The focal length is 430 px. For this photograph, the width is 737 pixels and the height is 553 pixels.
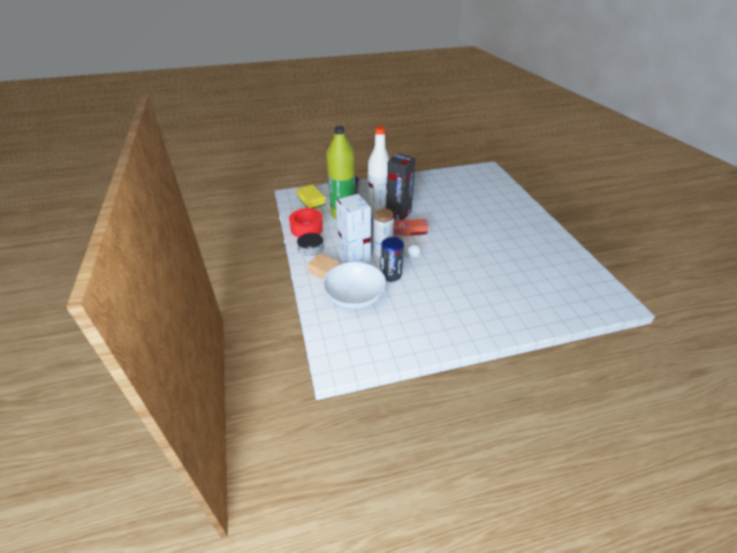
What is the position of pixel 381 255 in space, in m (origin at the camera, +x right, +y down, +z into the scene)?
(0.037, -0.060, 1.212)

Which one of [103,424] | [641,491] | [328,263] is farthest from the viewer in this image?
[103,424]

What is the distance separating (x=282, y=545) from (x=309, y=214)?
3.441ft

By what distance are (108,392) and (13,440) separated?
1.083ft

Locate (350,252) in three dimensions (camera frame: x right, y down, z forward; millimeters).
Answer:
(-52, -69, 1257)

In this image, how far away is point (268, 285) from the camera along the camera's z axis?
2.208 m

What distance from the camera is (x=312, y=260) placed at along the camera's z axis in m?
1.272

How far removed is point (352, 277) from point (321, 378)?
34.8 centimetres

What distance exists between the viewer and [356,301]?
3.923ft

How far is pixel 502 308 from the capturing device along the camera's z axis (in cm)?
118.2

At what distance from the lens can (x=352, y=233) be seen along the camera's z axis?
3.988ft

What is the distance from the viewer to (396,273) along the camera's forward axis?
4.058ft

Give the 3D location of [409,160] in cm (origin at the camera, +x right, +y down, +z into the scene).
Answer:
(13.1, -37.0, 137.8)

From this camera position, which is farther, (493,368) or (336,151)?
(493,368)

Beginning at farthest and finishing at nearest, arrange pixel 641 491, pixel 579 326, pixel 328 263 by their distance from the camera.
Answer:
1. pixel 641 491
2. pixel 328 263
3. pixel 579 326

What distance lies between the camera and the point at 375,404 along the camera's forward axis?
1.694 metres

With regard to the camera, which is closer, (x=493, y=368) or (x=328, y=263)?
(x=328, y=263)

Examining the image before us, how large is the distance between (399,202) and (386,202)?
0.167 feet

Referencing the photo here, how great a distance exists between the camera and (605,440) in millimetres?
1584

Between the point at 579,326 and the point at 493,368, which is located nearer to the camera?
the point at 579,326

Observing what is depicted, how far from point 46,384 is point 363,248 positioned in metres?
1.487

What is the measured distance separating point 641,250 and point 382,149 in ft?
6.026

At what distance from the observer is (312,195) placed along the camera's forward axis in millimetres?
1555
